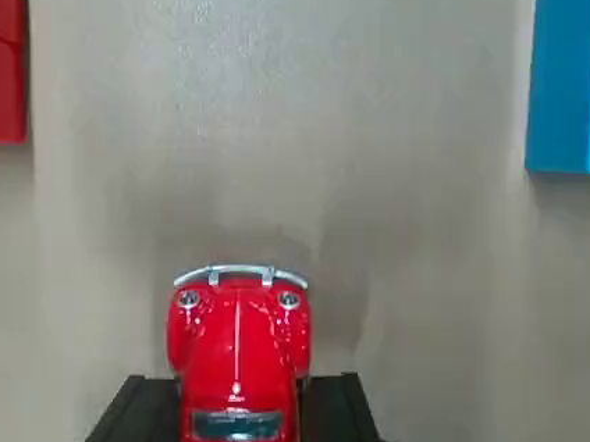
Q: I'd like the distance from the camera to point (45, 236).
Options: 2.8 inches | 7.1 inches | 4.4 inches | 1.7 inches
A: 7.1 inches
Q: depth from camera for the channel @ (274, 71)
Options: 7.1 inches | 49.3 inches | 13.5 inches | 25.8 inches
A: 7.1 inches
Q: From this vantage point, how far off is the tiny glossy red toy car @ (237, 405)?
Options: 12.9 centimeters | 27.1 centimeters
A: 12.9 centimeters
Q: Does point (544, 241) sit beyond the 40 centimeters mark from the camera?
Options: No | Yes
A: No
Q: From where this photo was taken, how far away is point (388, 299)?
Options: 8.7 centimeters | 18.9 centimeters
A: 18.9 centimeters
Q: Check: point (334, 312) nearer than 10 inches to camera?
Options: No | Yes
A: Yes
